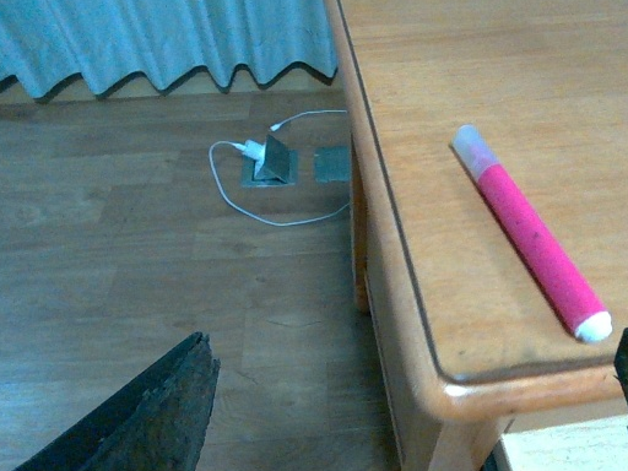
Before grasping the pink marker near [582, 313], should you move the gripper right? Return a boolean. true
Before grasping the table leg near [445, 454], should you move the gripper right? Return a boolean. true
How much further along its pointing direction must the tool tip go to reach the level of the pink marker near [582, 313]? 7.7 centimetres
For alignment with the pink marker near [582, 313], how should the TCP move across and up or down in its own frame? 7.8 centimetres to the right, then 4.6 centimetres down
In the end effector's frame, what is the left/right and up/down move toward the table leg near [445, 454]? 3.8 centimetres to the right, then 16.1 centimetres down
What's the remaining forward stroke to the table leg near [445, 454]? 10.1 centimetres
